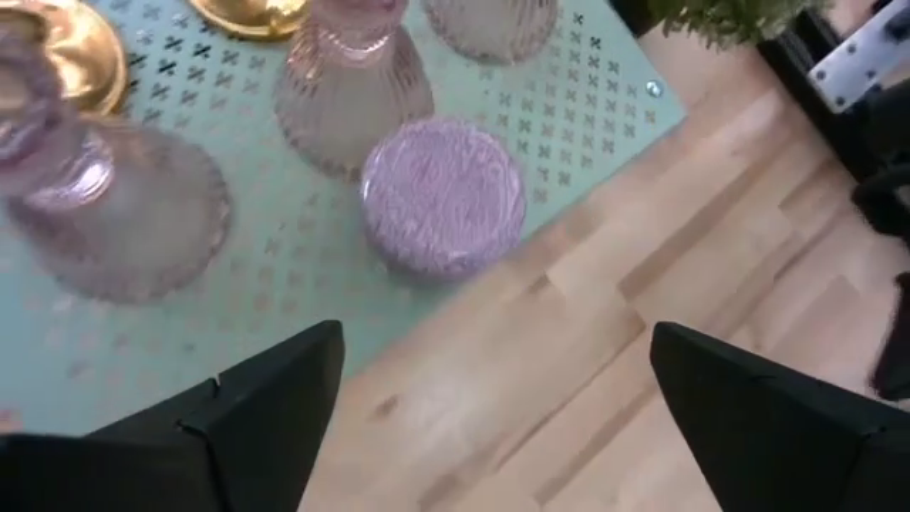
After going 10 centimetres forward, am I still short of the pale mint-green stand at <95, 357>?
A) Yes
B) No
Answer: B
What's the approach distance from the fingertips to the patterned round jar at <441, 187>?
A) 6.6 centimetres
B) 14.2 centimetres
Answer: A
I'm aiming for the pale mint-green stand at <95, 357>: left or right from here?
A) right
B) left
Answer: B
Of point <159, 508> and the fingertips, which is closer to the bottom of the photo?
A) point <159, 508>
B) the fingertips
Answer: A
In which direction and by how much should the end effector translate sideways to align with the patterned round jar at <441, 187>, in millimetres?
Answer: 17 millimetres to the left
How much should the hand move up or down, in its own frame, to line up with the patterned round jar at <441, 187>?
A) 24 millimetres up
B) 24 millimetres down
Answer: A
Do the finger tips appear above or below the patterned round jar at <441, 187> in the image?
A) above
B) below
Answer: B
